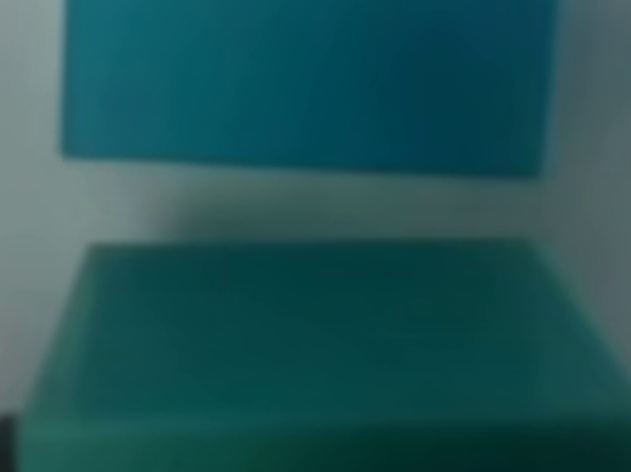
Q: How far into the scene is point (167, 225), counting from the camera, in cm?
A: 15.8 cm.
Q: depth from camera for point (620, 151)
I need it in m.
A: 0.161 m.
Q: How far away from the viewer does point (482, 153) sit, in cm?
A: 12.0 cm.
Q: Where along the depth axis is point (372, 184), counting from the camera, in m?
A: 0.159 m.
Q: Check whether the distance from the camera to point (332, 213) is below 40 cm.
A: Yes.
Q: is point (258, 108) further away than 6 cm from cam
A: Yes.
